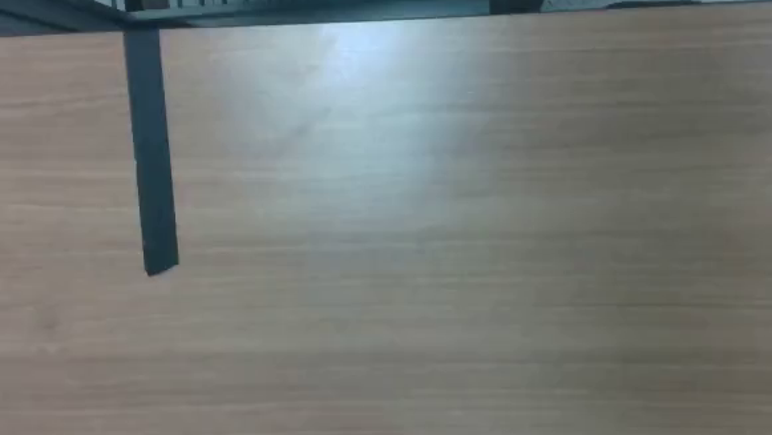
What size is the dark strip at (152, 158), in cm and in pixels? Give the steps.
True span ≈ 15.5 cm
Edges: (141, 31), (163, 272)
Apparent span = √((163 − 141)² + (272 − 31)²) = 242 px
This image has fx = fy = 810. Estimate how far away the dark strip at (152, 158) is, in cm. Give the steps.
Depth = focal length × true span ÷ apparent span = 810 × 15.5 ÷ 242 = 51.9 cm
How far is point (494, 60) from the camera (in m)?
0.502
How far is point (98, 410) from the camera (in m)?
0.555
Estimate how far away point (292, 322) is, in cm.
53.6
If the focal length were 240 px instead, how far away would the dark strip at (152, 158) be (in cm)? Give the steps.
Depth = focal length × true span ÷ apparent span = 240 × 15.5 ÷ 242 = 15.4 cm
